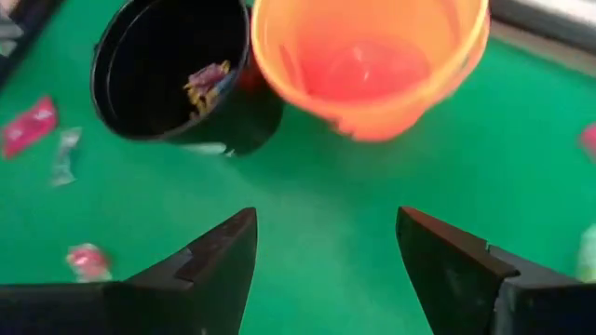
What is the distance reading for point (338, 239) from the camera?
10.81 inches

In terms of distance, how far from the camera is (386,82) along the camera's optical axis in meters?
0.29

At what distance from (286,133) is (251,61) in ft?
0.35

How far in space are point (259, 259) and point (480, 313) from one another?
24.9cm

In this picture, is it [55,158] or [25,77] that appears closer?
[55,158]

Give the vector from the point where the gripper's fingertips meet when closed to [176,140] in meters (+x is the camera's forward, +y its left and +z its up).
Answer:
(0.114, 0.104, 0.039)

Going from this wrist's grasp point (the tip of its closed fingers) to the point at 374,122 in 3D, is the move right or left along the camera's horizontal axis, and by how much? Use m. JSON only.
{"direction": "right", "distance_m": 0.039}

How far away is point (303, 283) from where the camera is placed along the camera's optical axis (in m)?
0.28

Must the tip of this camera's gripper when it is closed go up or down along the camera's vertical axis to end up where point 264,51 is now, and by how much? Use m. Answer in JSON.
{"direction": "up", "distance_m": 0.097}

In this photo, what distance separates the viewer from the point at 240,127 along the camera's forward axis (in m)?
0.26

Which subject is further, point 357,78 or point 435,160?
point 357,78

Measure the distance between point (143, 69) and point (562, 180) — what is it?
37.7 cm

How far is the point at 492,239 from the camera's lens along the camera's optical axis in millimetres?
239

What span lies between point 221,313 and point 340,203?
0.712 feet

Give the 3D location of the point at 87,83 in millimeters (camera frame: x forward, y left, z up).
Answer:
(427, 308, 121)

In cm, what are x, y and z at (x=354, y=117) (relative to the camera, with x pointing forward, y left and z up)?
(19.2, -3.3, 3.2)

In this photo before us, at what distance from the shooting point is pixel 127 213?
1.160 ft

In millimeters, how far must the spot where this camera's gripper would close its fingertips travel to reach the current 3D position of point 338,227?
173

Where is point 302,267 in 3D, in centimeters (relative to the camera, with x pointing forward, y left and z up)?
(27.9, 0.1, -9.2)

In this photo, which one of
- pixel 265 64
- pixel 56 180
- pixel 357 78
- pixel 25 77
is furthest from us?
pixel 25 77

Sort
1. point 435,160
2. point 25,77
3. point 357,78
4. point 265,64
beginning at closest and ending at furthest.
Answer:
1. point 265,64
2. point 435,160
3. point 357,78
4. point 25,77

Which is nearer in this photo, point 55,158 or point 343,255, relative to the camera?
point 343,255

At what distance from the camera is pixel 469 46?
0.527 ft

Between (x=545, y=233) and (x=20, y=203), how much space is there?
607mm

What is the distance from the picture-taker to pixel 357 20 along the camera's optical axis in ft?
0.93

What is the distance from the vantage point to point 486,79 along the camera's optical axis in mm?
266

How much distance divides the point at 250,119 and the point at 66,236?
12.05 inches
